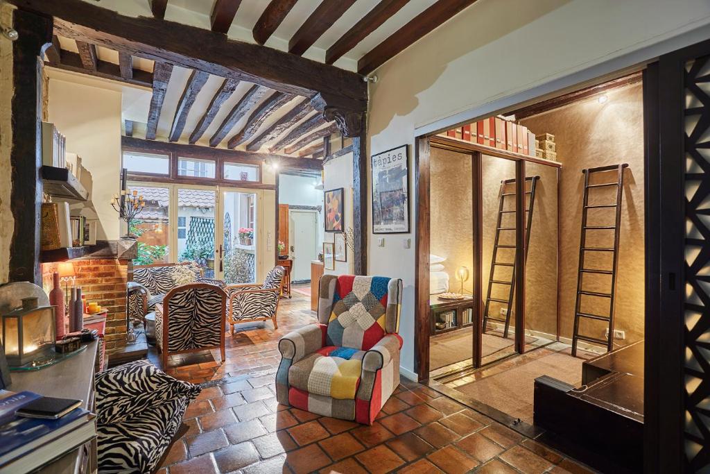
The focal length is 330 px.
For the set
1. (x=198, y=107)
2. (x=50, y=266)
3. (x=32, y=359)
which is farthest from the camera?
(x=198, y=107)

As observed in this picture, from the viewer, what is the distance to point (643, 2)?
1681mm

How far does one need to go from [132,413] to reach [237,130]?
17.0ft

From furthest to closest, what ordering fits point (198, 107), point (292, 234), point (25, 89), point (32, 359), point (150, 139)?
point (292, 234), point (150, 139), point (198, 107), point (25, 89), point (32, 359)

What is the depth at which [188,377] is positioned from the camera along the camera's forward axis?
10.5ft

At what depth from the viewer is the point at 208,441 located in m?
2.16

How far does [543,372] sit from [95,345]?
3772 mm

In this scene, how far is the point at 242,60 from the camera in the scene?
2982 mm

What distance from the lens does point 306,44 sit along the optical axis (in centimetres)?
311

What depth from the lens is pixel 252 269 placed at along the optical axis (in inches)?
284

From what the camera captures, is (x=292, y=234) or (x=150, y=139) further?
(x=292, y=234)

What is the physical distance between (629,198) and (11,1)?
18.6 feet

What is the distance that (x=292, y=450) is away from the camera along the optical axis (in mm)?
2080

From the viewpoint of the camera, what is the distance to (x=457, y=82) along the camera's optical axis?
2686 millimetres

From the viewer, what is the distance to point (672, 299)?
1.60 metres

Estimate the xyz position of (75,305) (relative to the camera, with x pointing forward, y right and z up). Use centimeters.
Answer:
(218, -183, -45)

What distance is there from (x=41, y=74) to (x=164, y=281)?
351 centimetres

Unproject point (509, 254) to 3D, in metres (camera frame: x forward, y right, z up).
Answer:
(4.26, 1.98, -0.22)

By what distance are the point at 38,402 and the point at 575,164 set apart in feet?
16.9

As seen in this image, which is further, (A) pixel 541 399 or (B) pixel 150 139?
(B) pixel 150 139

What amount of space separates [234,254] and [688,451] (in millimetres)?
6841

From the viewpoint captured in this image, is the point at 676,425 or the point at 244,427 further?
the point at 244,427

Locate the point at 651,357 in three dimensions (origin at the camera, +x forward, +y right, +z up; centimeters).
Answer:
(168, 149, -61)
